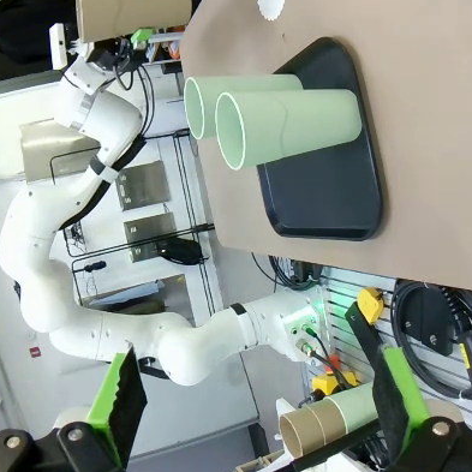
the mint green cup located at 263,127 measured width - 71mm
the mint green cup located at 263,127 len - 170mm
